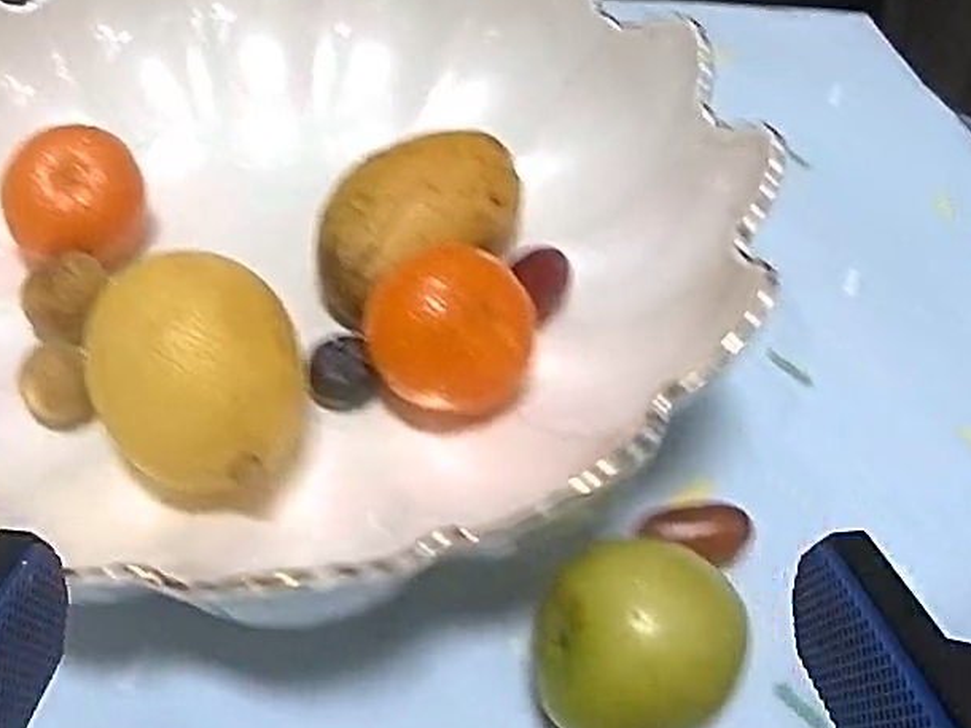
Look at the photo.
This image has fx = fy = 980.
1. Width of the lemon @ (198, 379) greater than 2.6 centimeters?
yes
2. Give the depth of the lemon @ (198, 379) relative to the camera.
Approximately 21.8 centimeters.
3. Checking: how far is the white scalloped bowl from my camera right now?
Roughly 36.1 centimeters from the viewpoint.
